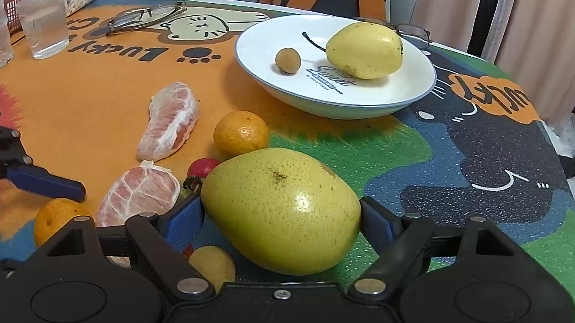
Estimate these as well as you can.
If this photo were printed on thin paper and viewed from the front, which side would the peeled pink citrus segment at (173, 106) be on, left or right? Left.
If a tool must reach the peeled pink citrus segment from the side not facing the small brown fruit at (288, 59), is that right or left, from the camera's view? Left.
